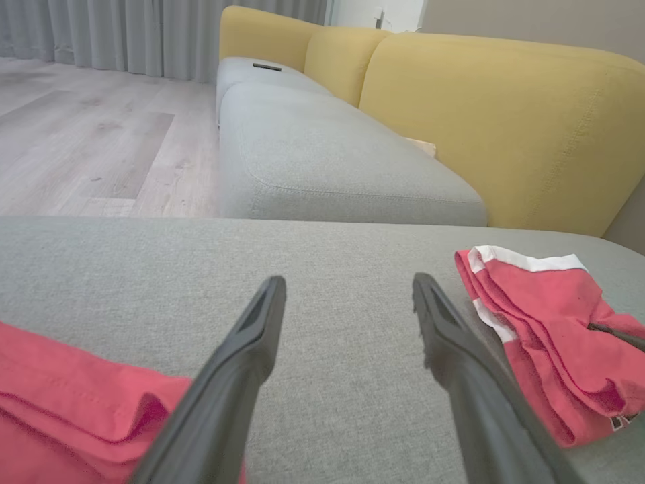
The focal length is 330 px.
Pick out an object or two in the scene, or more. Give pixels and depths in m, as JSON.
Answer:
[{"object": "yellow backrest", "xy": [508, 121], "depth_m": 0.737}, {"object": "garment", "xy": [555, 323], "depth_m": 0.205}]

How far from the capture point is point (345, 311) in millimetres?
249

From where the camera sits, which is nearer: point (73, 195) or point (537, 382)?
point (537, 382)

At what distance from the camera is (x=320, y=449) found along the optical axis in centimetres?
16.1

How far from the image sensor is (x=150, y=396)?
0.12m

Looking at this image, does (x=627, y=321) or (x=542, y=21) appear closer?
(x=627, y=321)

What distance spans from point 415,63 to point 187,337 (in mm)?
1212

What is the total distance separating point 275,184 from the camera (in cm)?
58.2

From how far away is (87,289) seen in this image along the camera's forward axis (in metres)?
0.24

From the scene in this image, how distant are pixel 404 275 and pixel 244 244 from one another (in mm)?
156

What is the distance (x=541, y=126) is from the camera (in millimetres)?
658

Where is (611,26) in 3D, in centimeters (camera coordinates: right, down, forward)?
(75.1, -56.7, 78.8)

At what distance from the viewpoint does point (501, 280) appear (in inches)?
9.39

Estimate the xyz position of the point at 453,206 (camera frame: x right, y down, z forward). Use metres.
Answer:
(0.280, -0.075, 0.685)

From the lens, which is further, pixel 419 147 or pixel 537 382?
pixel 419 147

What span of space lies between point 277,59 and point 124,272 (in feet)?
8.77

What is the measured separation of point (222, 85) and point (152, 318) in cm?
171.3

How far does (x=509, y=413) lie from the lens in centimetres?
5.7
